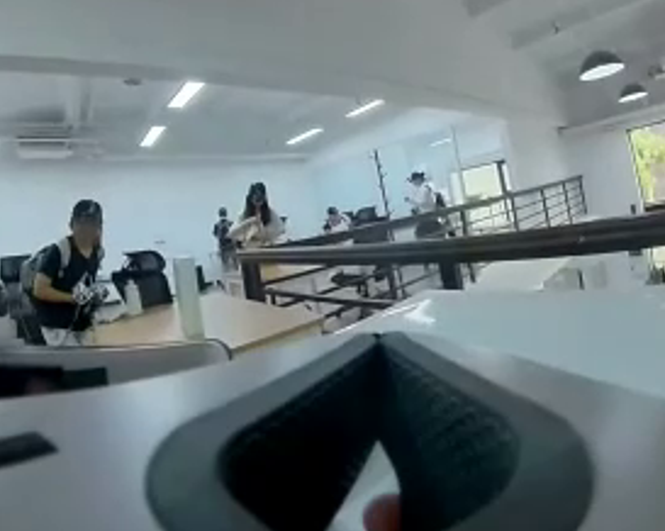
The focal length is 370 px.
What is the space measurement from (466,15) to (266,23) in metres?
3.26

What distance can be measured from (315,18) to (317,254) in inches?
89.50

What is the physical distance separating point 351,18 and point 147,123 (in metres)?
3.35

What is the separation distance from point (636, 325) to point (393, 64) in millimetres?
3594

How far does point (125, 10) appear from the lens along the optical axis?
1.80 metres

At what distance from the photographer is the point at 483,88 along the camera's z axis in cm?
416.7

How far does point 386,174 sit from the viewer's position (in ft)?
15.83

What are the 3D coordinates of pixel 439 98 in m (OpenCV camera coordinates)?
(1.214, -1.869, 3.747)

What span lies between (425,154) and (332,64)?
2.30 metres

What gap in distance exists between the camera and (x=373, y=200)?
4773mm

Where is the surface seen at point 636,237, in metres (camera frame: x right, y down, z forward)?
(0.679, -0.023, 0.673)

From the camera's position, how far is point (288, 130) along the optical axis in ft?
15.74

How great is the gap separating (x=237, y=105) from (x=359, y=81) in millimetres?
2367

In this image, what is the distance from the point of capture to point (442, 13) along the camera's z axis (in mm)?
3718

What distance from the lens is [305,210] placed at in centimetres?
513.3

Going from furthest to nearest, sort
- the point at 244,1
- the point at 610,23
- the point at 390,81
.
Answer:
the point at 610,23, the point at 390,81, the point at 244,1

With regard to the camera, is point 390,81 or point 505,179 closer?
point 390,81

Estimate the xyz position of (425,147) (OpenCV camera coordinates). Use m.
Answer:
(1.248, -1.570, 4.674)

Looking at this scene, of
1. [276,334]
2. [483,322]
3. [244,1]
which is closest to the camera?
[483,322]

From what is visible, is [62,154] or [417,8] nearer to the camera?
[417,8]

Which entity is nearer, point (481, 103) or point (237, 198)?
point (481, 103)

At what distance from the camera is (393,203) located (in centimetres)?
473.5

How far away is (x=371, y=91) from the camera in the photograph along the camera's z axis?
3206 millimetres
